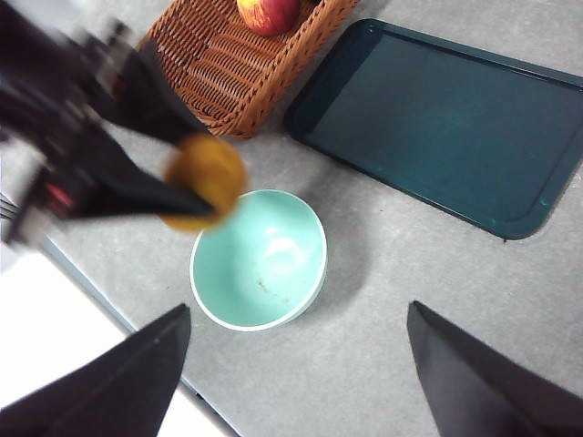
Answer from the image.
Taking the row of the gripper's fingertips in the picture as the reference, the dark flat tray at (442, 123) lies above it.
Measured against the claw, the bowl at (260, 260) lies left.
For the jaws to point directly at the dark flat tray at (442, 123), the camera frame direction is up.
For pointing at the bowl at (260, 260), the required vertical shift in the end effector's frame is down.
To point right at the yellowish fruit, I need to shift 5 centimeters to the left and 1 centimeter up.
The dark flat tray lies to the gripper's right.
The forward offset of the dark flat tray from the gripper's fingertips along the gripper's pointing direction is 29 centimeters.
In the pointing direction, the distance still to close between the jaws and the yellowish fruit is 12 centimeters.
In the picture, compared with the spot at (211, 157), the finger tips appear lower.
